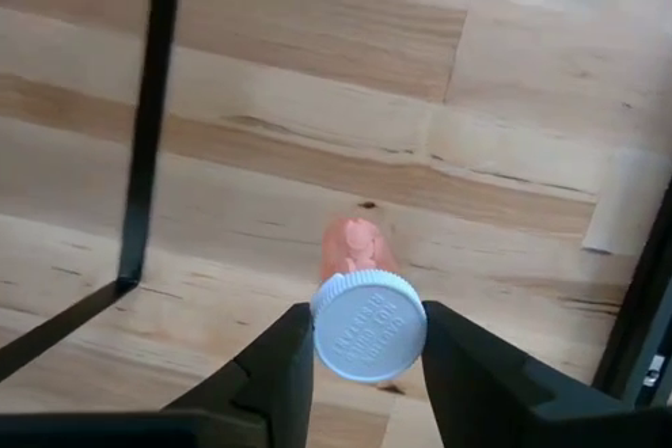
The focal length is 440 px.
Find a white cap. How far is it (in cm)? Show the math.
Pixel: (365, 304)
Endpoints: (368, 270), (368, 382)
Size in pixels = 382 - 270 = 112 px
True size ≈ 2.6 cm
Distance from the camera = focal length * true size / size in pixels = 440 * 2.6 / 112 = 10.2 cm
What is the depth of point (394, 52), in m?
0.18
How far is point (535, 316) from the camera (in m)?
0.20
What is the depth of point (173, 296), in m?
0.21
